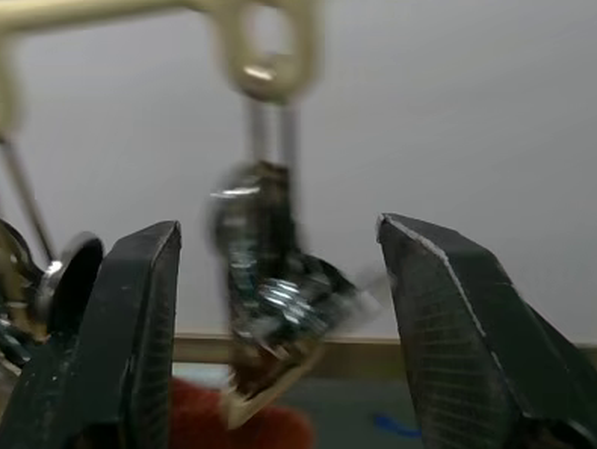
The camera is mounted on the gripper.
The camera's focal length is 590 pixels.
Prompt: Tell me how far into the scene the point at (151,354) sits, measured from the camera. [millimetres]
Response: About 74 millimetres.

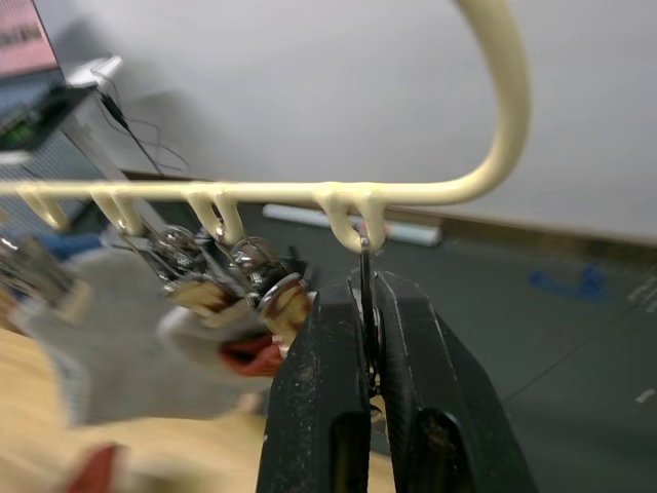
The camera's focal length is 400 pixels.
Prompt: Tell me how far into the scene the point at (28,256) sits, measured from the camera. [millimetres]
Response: About 151 millimetres.

